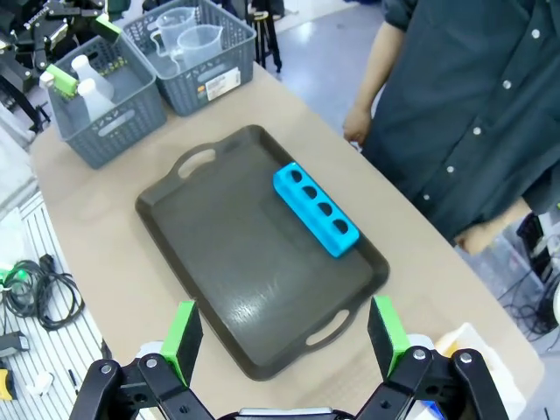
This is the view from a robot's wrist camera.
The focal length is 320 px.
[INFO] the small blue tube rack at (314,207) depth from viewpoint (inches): 19.7
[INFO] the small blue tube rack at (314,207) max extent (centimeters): 17.1
